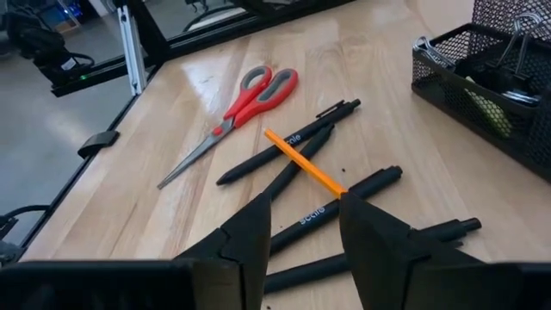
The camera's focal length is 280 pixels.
With a tolerance of 2 in, is the gripper pointed at the organizer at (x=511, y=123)? Answer: no
The red-handled scissors sideways from the fingers: how far? Answer in inches. Answer: Close to 1.0 in to the left.
Range to the organizer? Answer in inches. Answer: Around 6.3 in.
